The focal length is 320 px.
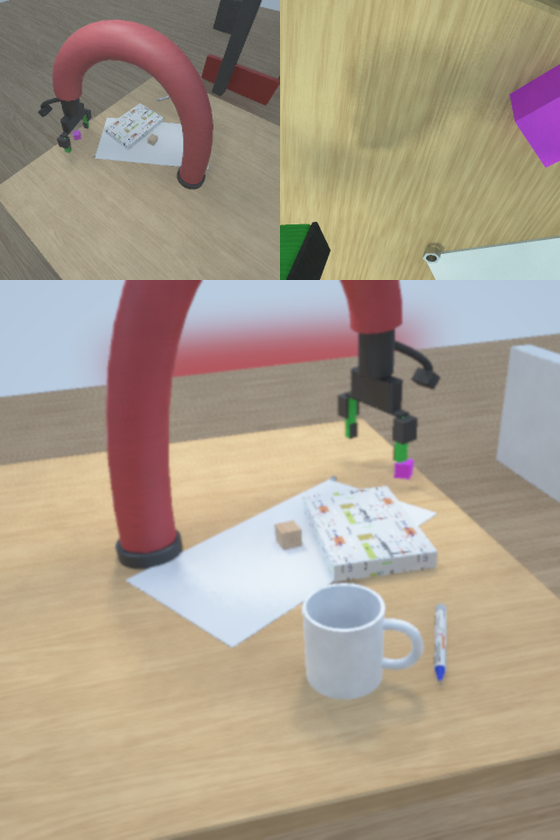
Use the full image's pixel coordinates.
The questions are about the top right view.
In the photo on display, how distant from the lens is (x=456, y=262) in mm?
199

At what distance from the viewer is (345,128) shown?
160 millimetres

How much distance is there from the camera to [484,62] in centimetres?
13.1

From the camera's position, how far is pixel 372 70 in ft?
0.465

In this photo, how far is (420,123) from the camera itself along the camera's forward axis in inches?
5.96

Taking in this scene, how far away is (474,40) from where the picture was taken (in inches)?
5.02

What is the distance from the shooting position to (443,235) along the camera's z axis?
19.0 centimetres

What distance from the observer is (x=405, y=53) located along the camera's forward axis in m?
0.135
